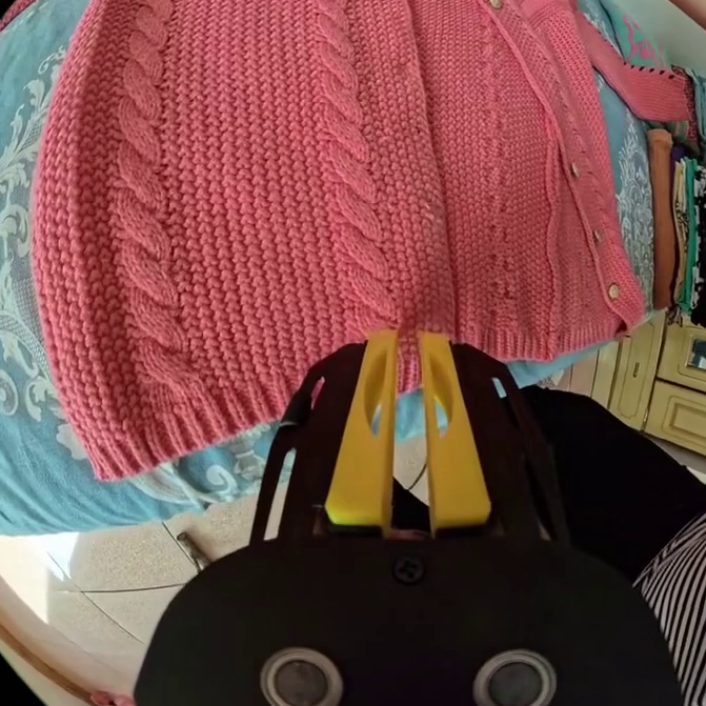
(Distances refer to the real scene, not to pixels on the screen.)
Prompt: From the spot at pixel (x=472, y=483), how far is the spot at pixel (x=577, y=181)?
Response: The estimated distance from the spot at pixel (x=577, y=181) to the spot at pixel (x=472, y=483) is 417 mm.

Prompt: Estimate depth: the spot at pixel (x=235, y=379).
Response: The spot at pixel (x=235, y=379) has a depth from the camera of 186 mm.

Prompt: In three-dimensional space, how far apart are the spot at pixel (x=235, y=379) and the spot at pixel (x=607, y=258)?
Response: The estimated distance from the spot at pixel (x=607, y=258) to the spot at pixel (x=235, y=379) is 492 mm.

